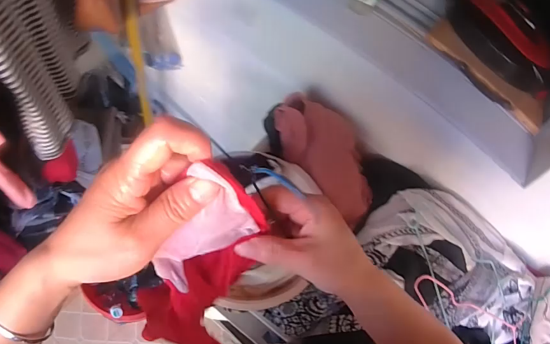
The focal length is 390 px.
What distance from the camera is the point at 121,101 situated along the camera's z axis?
1.20 m

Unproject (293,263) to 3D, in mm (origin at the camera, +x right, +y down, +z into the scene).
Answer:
(15, 68, 288)

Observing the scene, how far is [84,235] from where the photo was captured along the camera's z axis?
0.19 meters

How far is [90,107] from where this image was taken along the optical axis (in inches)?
48.73

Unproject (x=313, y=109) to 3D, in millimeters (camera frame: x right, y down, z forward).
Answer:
(71, -111, 699)

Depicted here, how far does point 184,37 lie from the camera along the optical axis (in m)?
0.92

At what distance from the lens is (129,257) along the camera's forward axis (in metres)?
0.20

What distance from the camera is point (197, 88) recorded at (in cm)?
104.8

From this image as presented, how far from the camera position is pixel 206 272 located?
0.29 meters

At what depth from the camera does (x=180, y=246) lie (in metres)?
0.23

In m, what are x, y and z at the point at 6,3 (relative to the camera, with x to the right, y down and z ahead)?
(-0.334, -0.215, 0.376)

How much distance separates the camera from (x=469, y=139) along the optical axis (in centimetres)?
60.0
